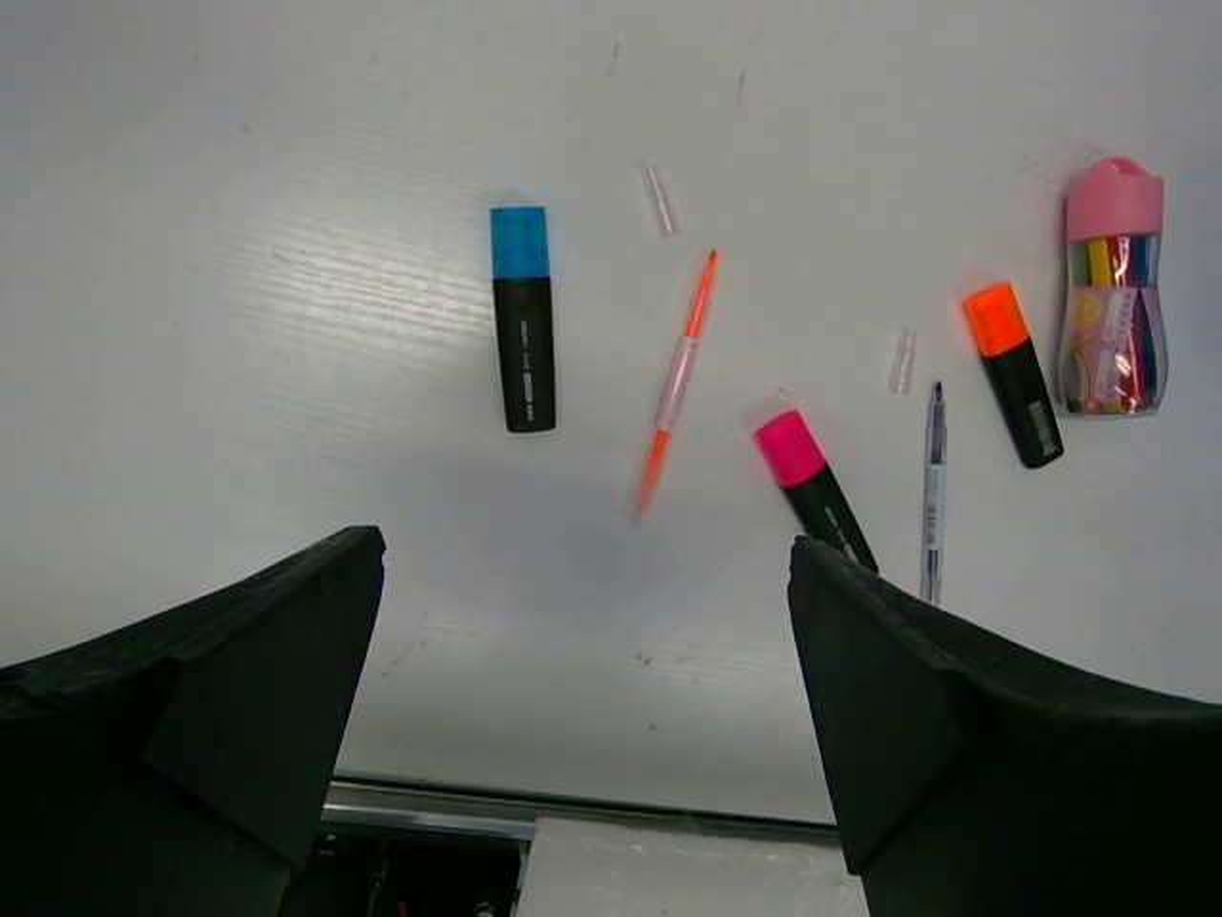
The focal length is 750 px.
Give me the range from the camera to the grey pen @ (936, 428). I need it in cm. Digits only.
41
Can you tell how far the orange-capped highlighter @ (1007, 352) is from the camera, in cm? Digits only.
40
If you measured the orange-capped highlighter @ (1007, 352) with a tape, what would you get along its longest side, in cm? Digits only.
11
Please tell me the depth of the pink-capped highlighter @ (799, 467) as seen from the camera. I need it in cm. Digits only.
39
